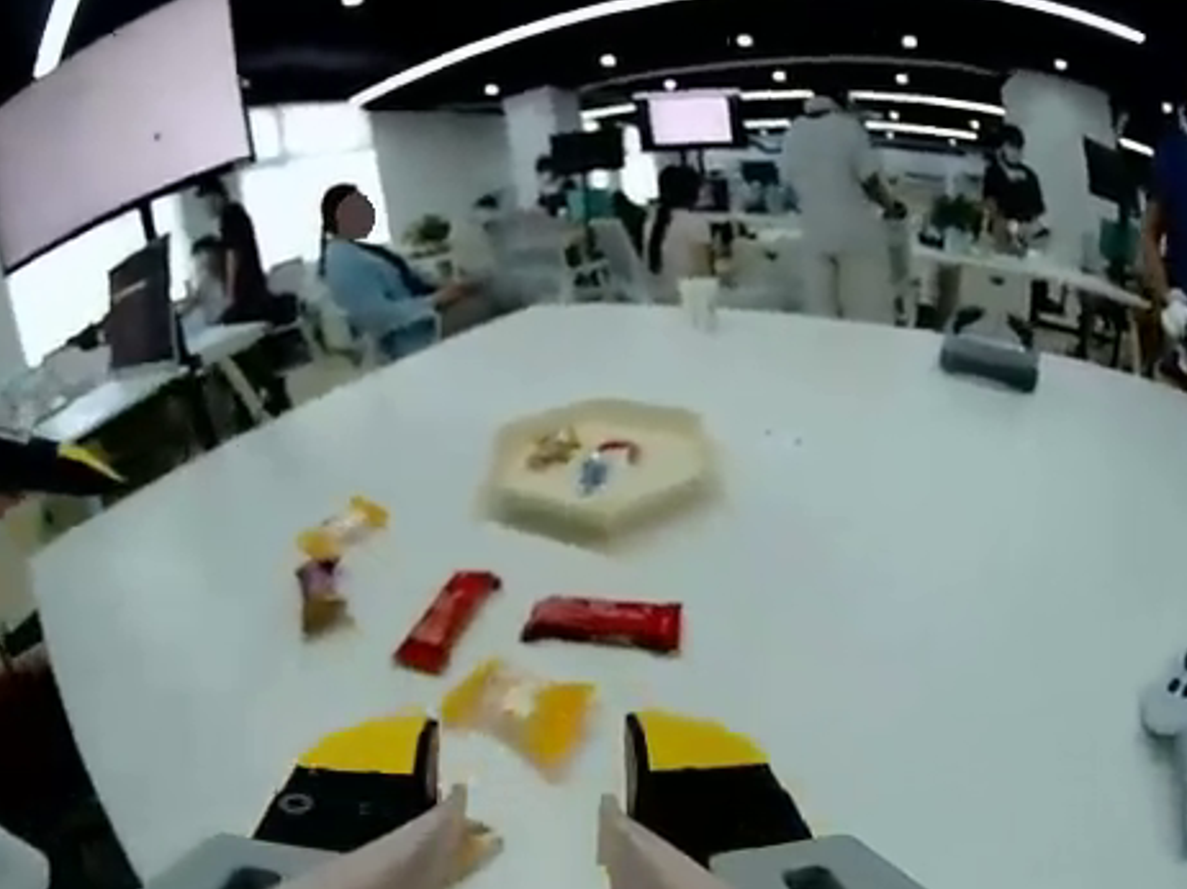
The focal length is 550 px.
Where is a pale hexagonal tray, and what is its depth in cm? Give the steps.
Position in the image: (653, 484)
Opposite edges: (489, 472), (715, 472)
Span in the image = 715 − 489 = 226 px
Actual span ≈ 19.5 cm
Distance from the camera = focal length × actual span / span in the image = 550 × 19.5 / 226 = 47.5 cm
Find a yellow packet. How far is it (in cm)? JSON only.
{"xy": [538, 715], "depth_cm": 24.7}
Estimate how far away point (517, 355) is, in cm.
89.6
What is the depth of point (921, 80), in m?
3.712
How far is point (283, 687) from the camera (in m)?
0.295
